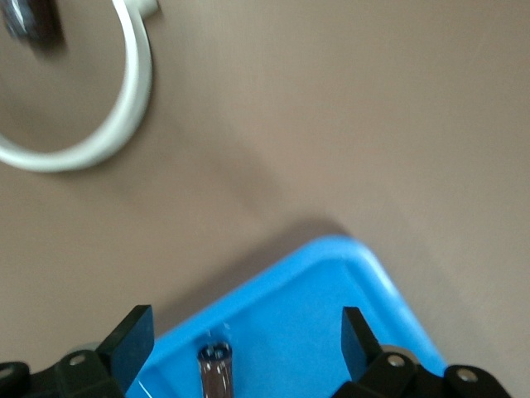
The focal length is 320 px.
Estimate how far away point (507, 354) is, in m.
0.269
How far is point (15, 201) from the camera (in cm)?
27.5
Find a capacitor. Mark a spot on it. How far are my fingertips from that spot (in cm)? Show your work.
Where the fingertips would meet: at (247, 323), depth ~ 16.4 cm
Capacitor: at (214, 368), depth ~ 25.9 cm
Forward = object depth - fingertip depth = 25.9 - 16.4 = 9.5 cm
Right of the fingertips ~ -3.3 cm
Down from the fingertips ~ 7.2 cm
Straight-line distance = sqrt(forward**2 + right**2 + down**2) = sqrt(9.5**2 + (-3.3)**2 + 7.2**2) = 12.4 cm
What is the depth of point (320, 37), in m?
0.242
